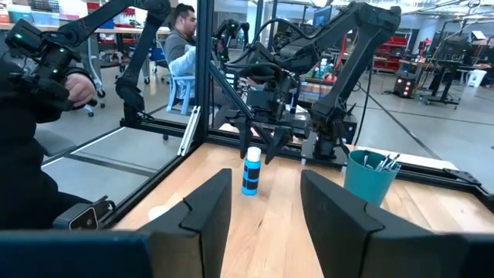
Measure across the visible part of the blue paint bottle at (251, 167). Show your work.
Real size ≈ 10.4 cm
Edge pixels: (248, 195), (254, 147)
Apparent size = √((254 - 248)² + (195 - 147)²) = 48 px
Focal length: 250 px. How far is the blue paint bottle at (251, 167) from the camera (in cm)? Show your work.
Distance = focal length × real size / apparent size = 250 × 10.4 / 48 = 54.2 cm
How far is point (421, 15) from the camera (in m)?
4.71
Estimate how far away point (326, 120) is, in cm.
63.4
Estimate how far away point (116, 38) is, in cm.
422.8
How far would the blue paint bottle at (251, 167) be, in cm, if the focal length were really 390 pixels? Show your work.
Distance = focal length × real size / apparent size = 390 × 10.4 / 48 = 84.5 cm
